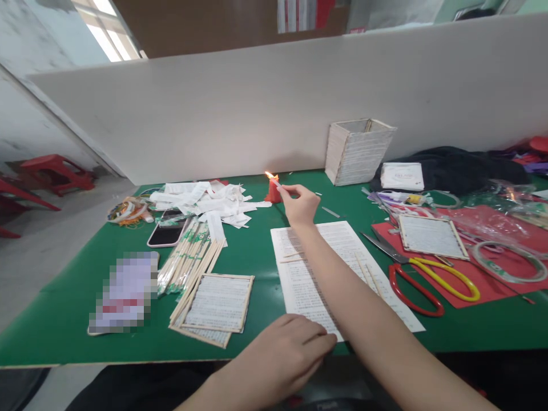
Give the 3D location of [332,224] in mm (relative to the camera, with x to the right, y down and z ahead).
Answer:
(138, 62, 437)

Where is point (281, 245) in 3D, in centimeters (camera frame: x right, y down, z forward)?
(1.5, 11.7, 39.5)

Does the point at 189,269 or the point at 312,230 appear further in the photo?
the point at 189,269

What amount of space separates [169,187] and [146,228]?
0.16m

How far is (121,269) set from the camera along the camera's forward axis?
1.062 feet

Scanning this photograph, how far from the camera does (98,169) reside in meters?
2.26

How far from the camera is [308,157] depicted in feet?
1.96

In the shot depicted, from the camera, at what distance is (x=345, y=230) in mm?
424

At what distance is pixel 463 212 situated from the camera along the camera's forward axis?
438 mm

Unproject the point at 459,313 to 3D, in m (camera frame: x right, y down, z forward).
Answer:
(0.278, 0.217, 0.282)

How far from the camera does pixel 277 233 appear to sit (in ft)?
1.39

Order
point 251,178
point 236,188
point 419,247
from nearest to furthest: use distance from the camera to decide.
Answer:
point 419,247
point 236,188
point 251,178

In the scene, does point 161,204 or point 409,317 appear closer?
point 409,317

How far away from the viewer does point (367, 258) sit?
0.36 m

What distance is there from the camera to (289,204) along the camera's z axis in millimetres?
349

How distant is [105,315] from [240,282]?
213 millimetres

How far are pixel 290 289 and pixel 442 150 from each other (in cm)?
67.6

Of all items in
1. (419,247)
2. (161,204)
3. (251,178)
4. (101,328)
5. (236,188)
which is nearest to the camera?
(101,328)

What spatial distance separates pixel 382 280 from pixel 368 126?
521 millimetres

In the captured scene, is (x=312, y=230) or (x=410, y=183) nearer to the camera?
(x=312, y=230)

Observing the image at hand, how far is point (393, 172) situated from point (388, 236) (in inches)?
10.32

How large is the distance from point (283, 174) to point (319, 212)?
0.847 feet

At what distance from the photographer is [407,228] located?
403mm
